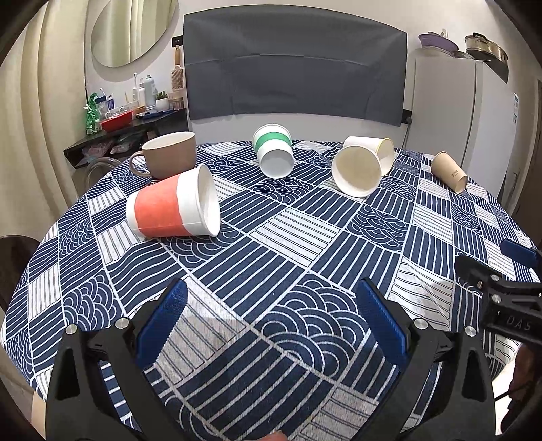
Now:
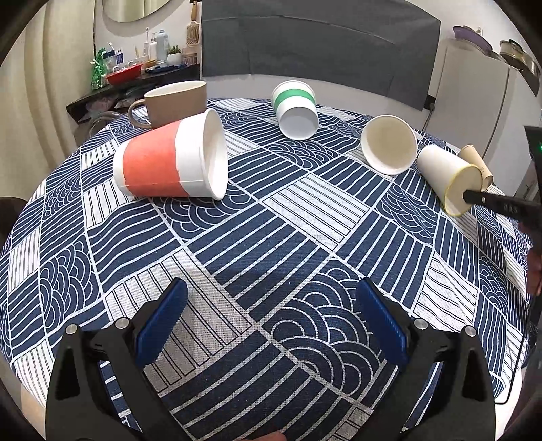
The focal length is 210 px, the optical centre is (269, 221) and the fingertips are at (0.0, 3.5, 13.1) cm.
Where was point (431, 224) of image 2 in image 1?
[401, 234]
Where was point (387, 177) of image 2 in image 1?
[358, 200]
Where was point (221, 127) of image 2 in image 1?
[211, 175]
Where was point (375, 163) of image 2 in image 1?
[347, 188]
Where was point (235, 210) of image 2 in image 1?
[228, 243]
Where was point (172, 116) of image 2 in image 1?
[169, 166]
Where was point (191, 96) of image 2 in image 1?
[183, 147]
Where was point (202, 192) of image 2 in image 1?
[201, 231]
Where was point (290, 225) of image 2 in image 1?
[272, 251]
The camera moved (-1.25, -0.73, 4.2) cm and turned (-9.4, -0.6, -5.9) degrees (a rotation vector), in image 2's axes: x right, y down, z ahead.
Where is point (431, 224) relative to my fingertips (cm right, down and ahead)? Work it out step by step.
In image 1: (401, 234)
Lens distortion: too large to triangulate
Depth by eye ≈ 17.7 cm
Right of the camera ≈ 17.6 cm
Down from the camera ≈ 0.4 cm
From the fingertips = (right, down, depth) − fingertips = (17.6, 0.4, 17.7) − (0.0, 3.5, 13.1) = (17.6, -3.1, 4.6) cm
Between the fingers? no
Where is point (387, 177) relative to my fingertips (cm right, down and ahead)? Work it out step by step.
In image 1: (358, 200)
Lens distortion: too large to triangulate
Depth by eye ≈ 22.9 cm
Right of the camera ≈ 14.7 cm
Down from the camera ≈ -5.4 cm
From the fingertips = (right, down, depth) − fingertips = (14.7, -5.4, 22.9) − (0.0, 3.5, 13.1) = (14.7, -8.9, 9.8) cm
Between the fingers? no
